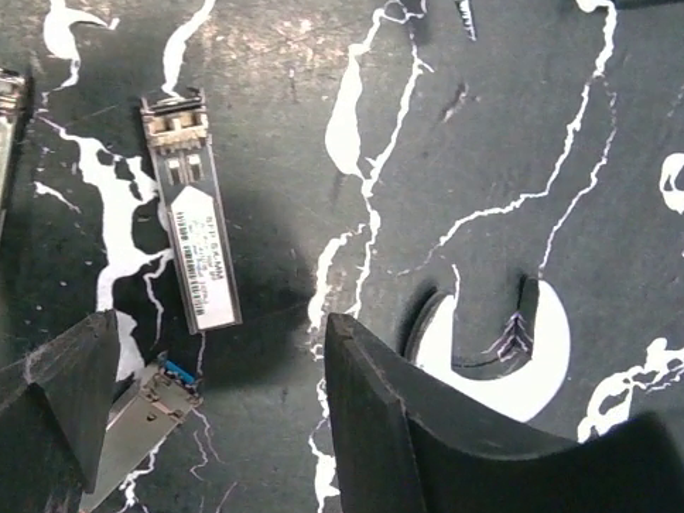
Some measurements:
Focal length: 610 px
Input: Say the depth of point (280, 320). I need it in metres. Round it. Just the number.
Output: 0.16
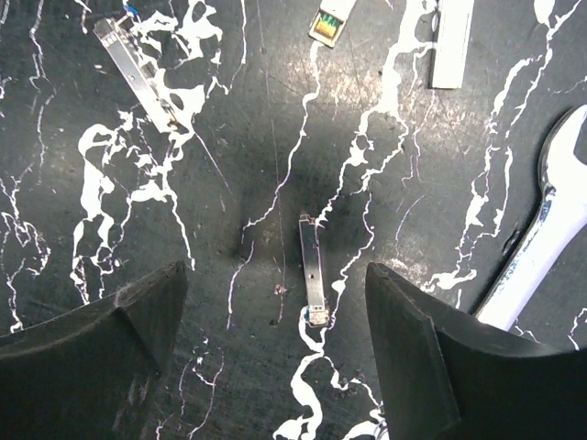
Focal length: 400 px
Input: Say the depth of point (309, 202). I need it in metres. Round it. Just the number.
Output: 0.20
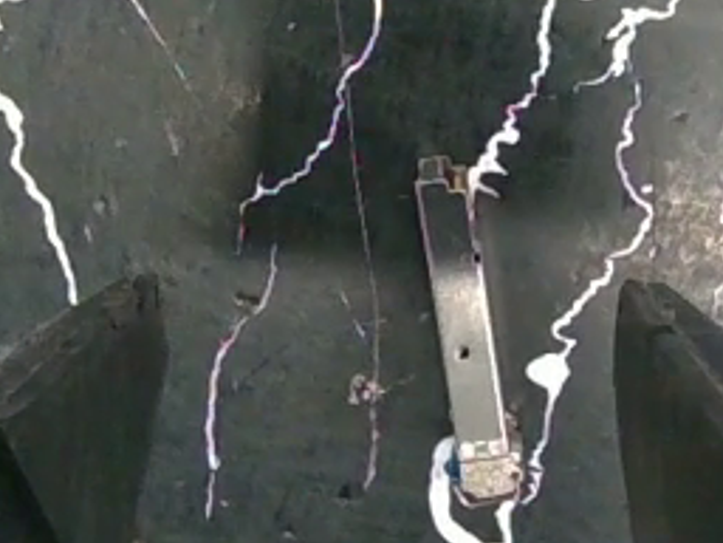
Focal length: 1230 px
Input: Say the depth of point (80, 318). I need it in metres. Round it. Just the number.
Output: 0.13
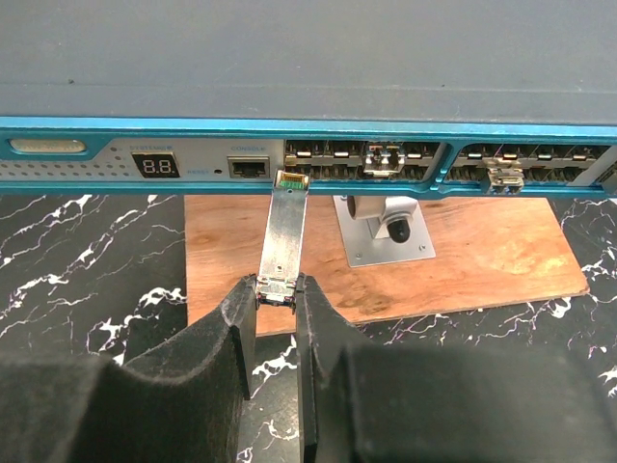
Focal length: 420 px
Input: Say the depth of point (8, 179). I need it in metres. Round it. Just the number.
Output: 0.16
